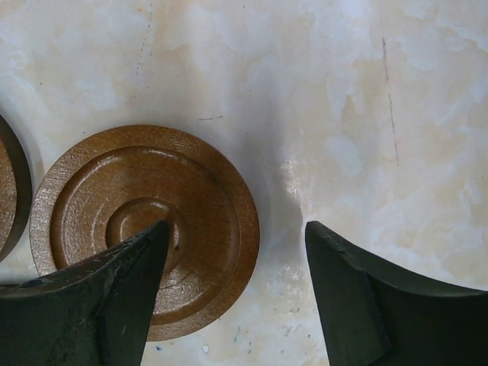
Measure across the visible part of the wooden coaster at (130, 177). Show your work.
True span ≈ 11.0 cm
Edge pixels: (53, 166), (246, 283)
Span in pixels = sqrt((246 - 53)^2 + (283 - 166)^2) = 226 px
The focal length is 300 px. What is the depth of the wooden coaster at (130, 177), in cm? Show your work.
Depth = focal length * true span / span in pixels = 300 * 11.0 / 226 = 14.6 cm
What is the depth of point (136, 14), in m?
0.14
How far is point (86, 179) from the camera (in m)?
0.14
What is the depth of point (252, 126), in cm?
15.3
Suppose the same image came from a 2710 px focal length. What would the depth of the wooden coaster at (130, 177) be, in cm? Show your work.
Depth = focal length * true span / span in pixels = 2710 * 11.0 / 226 = 131.9 cm
